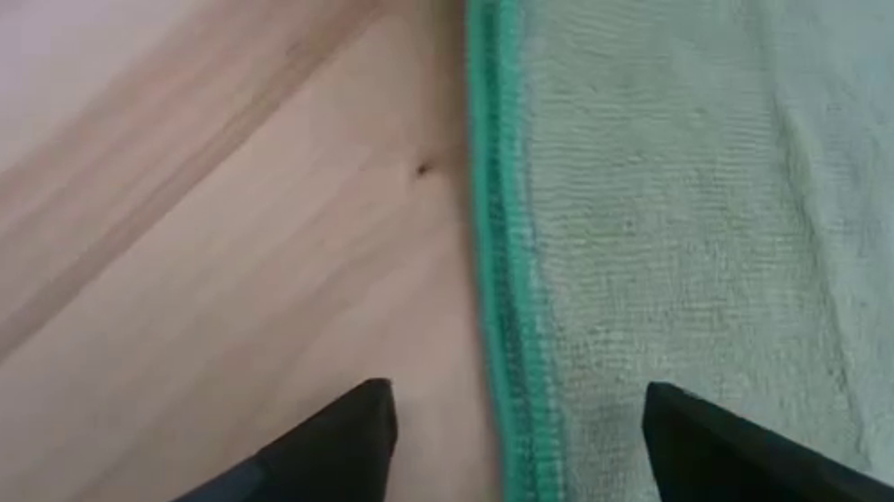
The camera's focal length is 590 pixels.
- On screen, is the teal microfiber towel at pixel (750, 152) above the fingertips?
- yes
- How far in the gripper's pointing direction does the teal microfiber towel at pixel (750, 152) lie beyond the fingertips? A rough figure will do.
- roughly 4 cm
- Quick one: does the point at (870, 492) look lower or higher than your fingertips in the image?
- lower
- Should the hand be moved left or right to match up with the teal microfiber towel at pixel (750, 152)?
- right
